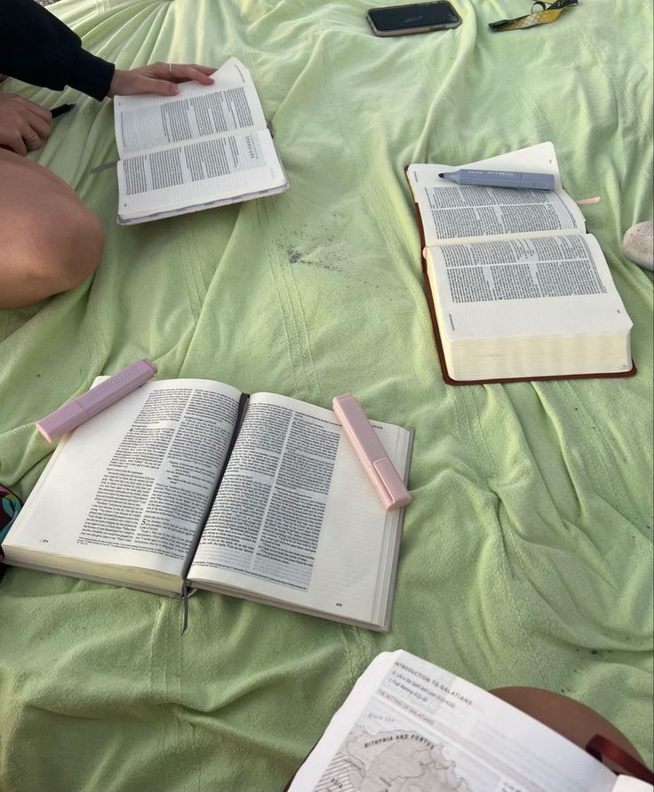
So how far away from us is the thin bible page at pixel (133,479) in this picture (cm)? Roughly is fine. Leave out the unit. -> 94
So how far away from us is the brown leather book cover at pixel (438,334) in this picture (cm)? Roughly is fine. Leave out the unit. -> 108
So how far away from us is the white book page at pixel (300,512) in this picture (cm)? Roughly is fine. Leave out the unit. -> 93
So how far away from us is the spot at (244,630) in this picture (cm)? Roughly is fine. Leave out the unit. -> 89
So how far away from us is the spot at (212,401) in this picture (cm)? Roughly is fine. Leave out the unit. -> 99
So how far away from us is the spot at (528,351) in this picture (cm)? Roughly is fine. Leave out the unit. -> 104
